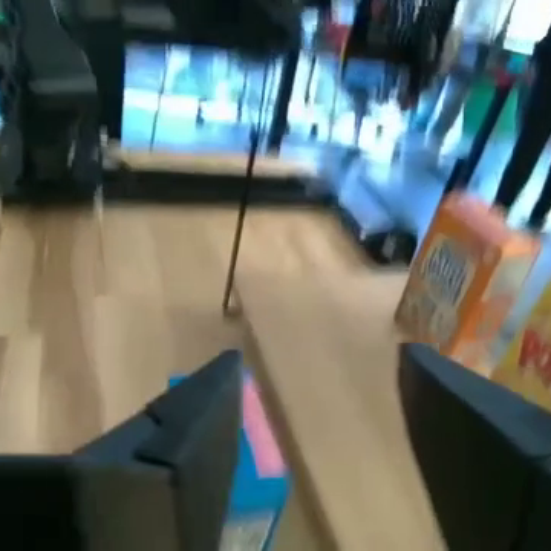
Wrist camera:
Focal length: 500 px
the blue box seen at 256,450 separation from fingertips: 12.5 centimeters
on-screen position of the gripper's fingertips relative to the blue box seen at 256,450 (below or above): above
